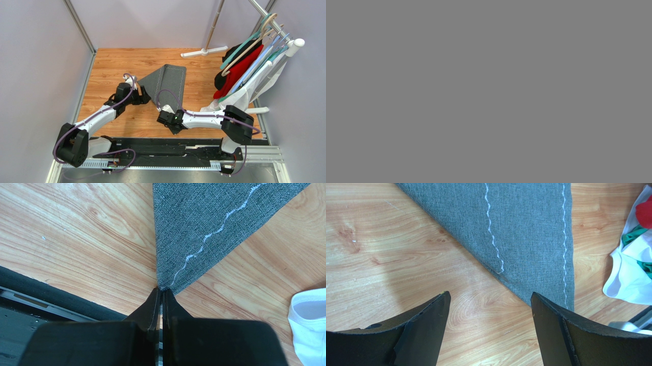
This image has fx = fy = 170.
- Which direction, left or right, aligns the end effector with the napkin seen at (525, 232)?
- Right!
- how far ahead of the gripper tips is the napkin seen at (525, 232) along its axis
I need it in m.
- I'd say 0.139m.
